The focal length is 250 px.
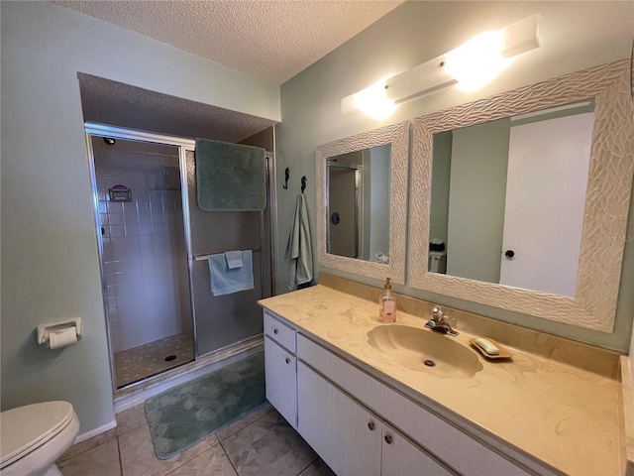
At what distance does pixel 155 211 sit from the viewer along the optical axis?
2.56 metres

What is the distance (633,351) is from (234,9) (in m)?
2.09

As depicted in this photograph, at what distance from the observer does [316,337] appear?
1169 mm

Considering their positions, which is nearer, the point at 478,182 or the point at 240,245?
the point at 478,182

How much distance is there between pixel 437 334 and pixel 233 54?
2100 mm

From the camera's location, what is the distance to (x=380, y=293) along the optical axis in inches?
59.9

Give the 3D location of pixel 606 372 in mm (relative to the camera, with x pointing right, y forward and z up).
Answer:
(961, 846, -445)

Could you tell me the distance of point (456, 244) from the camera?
48.1 inches

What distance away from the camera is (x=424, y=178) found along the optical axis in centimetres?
128

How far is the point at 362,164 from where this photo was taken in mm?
1585

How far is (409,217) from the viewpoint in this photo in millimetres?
1361

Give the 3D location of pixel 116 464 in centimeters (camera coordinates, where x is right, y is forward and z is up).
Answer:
(-107, 136, -121)

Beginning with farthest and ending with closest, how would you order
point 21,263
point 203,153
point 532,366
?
point 203,153 → point 21,263 → point 532,366

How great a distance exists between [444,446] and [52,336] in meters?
1.86

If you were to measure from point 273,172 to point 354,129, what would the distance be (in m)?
0.98

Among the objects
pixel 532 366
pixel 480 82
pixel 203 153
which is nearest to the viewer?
pixel 532 366

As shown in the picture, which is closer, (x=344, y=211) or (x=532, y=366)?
(x=532, y=366)

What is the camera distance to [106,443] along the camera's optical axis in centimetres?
150

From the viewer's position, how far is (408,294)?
1397 mm

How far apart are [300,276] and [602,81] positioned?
5.77ft

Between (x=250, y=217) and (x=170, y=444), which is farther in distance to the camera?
(x=250, y=217)

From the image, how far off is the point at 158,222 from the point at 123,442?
71.0 inches

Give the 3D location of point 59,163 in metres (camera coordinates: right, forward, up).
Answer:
(-1.37, 1.36, 0.40)
